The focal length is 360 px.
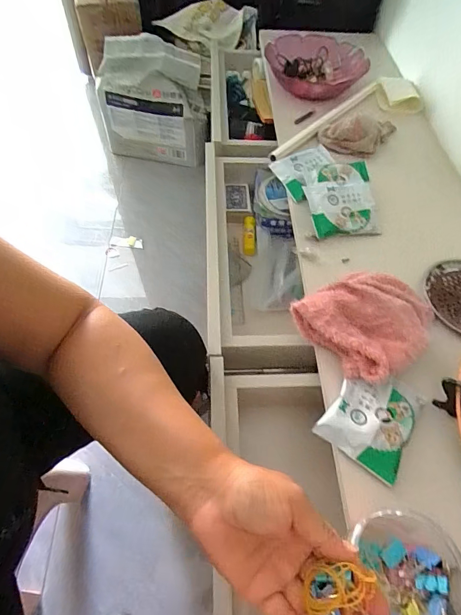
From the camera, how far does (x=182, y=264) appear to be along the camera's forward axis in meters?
1.098

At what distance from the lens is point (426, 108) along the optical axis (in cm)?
84.0

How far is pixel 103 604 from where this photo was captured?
66.4cm

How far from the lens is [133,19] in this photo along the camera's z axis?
1181mm

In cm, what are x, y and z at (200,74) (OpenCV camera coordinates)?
(-10.2, -78.7, 121.1)

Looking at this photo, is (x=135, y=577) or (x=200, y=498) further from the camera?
(x=135, y=577)

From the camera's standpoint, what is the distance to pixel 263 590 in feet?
0.836

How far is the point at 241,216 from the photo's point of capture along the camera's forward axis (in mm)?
768

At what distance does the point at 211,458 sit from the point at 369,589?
13.7 cm

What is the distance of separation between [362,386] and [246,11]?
1.313 metres

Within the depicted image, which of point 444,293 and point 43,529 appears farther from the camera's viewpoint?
point 43,529

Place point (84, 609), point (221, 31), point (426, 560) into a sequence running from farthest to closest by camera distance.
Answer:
point (221, 31) → point (84, 609) → point (426, 560)

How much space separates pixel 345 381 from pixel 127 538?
57.4 centimetres

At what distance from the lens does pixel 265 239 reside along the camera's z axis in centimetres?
73.3

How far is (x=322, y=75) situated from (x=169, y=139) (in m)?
0.623

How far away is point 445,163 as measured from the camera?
87.7cm

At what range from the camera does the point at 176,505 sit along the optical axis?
271 mm

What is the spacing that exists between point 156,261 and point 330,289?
740mm

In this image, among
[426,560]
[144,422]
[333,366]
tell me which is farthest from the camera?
[333,366]

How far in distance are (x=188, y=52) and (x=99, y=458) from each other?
1.296 m

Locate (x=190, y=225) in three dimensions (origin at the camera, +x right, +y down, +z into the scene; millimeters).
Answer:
(-130, -267, 1166)

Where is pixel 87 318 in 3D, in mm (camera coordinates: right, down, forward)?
(-131, 10, 327)

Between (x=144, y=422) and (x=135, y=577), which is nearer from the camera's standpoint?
(x=144, y=422)
